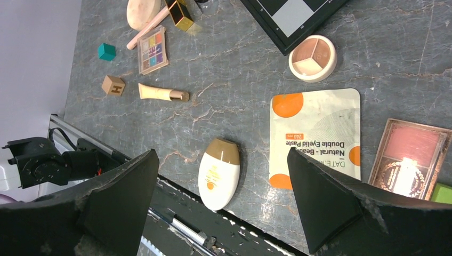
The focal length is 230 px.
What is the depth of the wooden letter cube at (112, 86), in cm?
48.6
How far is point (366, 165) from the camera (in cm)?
22.9
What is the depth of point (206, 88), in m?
0.352
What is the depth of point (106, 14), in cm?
53.3
